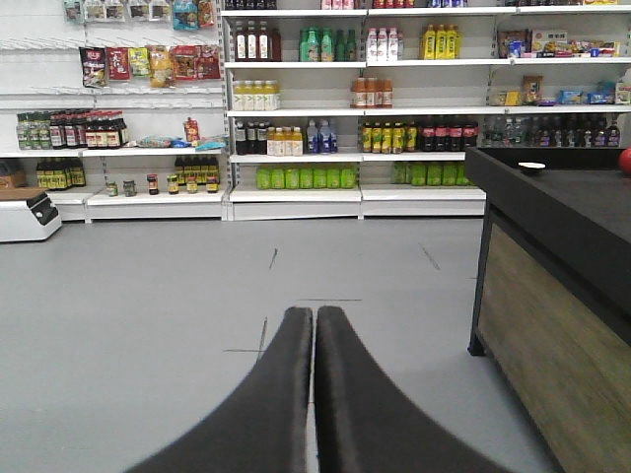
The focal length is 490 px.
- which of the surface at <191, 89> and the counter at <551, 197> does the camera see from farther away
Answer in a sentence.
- The surface at <191, 89> is further away.
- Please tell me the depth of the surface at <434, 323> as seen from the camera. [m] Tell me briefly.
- Roughly 1.95 metres.
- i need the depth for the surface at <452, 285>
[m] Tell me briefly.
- Around 2.22 metres.
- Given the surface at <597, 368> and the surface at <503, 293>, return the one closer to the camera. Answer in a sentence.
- The surface at <597, 368> is nearer.
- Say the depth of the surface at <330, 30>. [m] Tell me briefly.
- Roughly 3.07 metres.
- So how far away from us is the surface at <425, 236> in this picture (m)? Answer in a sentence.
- The depth is 2.83 metres.
